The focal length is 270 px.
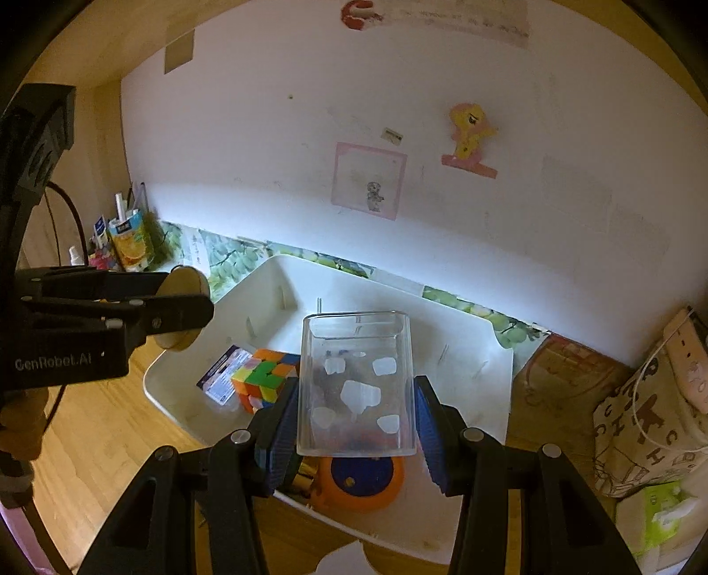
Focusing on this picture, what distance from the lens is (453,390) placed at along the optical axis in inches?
12.26

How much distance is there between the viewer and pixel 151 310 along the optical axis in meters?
0.095

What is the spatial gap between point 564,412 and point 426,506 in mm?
239

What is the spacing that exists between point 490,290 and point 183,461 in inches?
11.32

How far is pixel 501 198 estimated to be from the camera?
204 mm

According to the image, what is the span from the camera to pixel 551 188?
0.176m

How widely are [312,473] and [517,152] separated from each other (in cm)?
32.7

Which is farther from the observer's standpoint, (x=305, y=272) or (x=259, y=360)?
(x=305, y=272)

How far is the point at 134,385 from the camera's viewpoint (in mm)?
271

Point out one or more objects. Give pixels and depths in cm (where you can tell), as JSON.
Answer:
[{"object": "white bin", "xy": [495, 398], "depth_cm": 23.7}, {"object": "clear plastic box", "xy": [358, 380]}, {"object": "puzzle cube", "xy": [261, 380], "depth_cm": 23.0}]

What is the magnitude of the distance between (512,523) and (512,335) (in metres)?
0.215

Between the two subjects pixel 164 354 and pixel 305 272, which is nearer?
pixel 164 354

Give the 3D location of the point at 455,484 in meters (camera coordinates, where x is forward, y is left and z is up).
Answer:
(0.061, -0.027, -0.047)

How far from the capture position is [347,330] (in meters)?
0.119

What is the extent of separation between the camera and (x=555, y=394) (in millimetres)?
297

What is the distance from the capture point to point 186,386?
0.798 feet

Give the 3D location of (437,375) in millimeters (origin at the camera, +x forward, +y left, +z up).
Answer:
(327, -100, -79)

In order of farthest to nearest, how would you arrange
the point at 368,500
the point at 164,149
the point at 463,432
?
1. the point at 164,149
2. the point at 368,500
3. the point at 463,432
